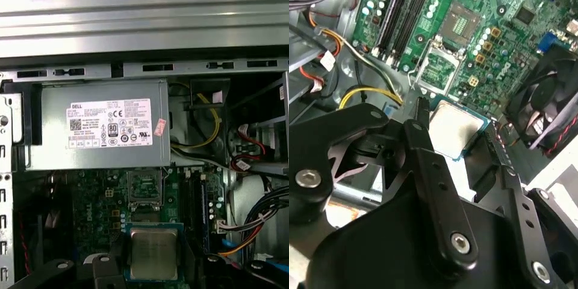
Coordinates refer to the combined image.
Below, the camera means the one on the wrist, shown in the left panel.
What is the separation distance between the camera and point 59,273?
0.09 meters

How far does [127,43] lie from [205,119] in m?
0.18

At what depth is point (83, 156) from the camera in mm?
216

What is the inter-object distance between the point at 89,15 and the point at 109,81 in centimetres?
23.5

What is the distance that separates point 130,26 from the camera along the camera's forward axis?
15.17 inches

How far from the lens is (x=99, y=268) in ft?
0.32

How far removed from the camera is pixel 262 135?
0.37 m

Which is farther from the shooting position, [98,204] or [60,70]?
[98,204]

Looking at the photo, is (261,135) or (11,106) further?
(261,135)

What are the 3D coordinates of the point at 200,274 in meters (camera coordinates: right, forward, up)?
(0.024, 0.102, -0.056)

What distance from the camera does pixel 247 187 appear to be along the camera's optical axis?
0.37m

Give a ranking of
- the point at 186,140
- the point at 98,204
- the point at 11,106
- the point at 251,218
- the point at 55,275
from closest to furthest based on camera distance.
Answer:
the point at 55,275, the point at 11,106, the point at 251,218, the point at 98,204, the point at 186,140

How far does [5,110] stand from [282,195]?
0.31 meters

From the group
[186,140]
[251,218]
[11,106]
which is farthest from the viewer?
[186,140]

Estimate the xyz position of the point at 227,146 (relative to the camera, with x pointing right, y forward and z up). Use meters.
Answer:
(0.126, 0.364, -0.003)

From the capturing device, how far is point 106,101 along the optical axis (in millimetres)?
218

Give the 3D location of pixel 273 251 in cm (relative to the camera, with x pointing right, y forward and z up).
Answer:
(19.9, 36.7, -16.7)

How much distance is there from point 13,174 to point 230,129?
0.30 meters

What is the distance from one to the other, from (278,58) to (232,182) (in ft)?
0.66

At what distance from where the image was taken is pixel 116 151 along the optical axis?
0.22m

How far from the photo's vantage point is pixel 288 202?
0.927 ft

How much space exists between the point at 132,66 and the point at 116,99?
0.03 meters

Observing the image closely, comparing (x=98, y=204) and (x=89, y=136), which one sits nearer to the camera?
(x=89, y=136)
